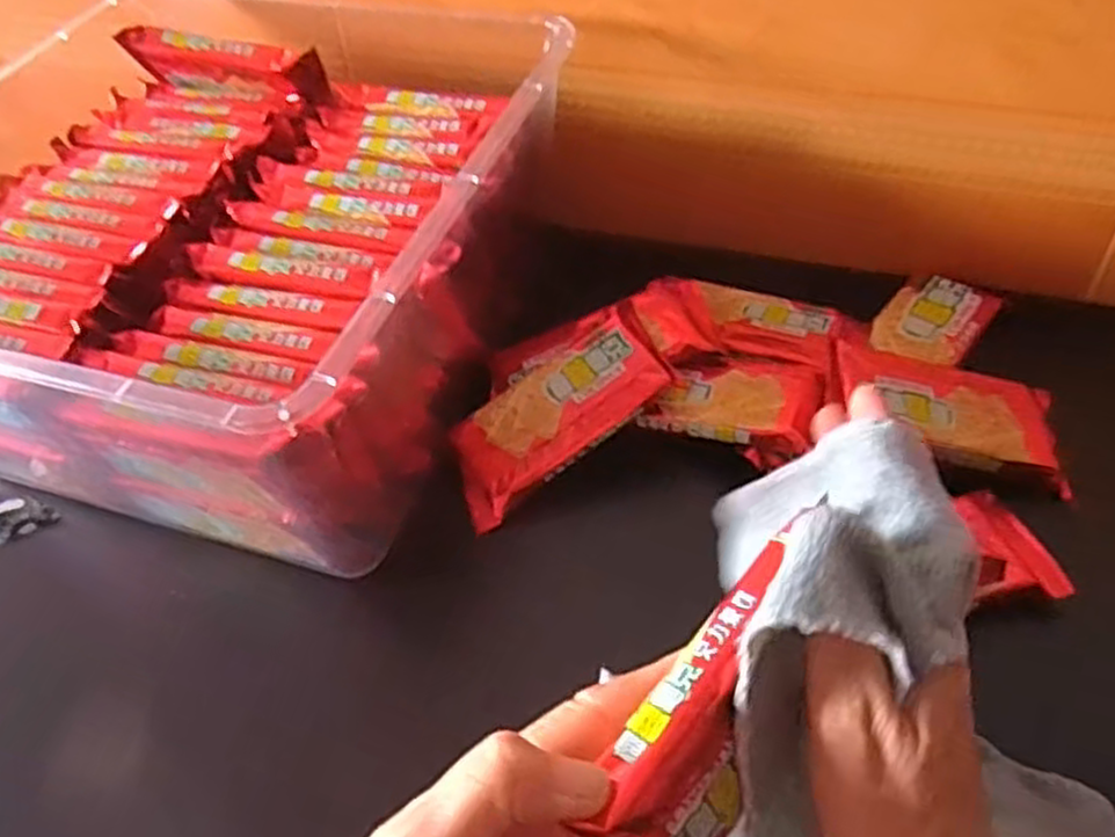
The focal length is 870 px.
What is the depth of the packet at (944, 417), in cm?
41.4
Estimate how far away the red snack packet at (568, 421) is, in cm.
43.7
